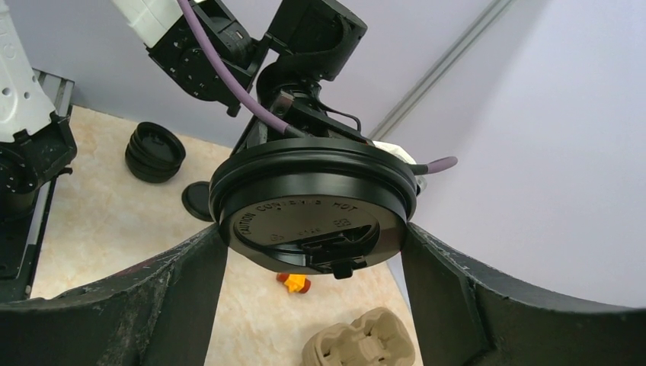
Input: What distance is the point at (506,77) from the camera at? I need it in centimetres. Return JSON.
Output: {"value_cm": 75.1}
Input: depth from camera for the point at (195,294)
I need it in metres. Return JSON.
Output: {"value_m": 0.107}
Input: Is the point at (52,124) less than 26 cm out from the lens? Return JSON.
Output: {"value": false}
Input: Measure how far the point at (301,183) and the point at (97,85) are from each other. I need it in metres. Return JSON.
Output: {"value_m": 0.717}
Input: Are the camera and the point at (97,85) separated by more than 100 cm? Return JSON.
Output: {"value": false}
